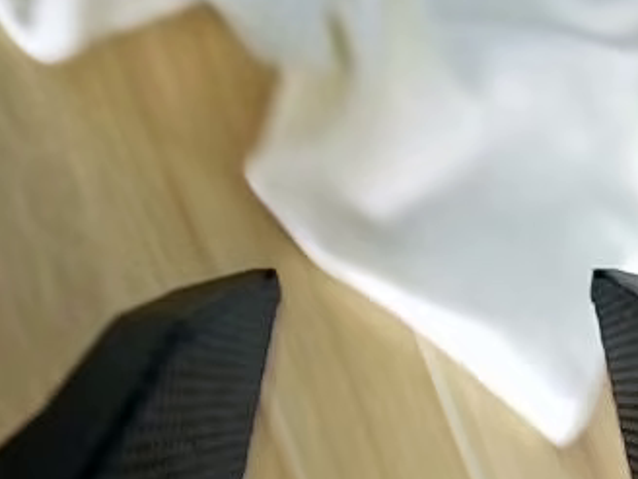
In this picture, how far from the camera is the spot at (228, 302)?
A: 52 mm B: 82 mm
B
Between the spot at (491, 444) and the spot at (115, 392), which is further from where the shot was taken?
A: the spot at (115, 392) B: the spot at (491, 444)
B
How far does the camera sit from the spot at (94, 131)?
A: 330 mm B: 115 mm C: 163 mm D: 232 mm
B
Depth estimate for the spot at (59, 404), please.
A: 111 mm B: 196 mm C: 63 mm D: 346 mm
C
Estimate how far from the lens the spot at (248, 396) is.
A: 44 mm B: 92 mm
B
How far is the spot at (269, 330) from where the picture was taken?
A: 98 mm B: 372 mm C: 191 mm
A
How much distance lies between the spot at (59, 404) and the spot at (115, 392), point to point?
6 mm.
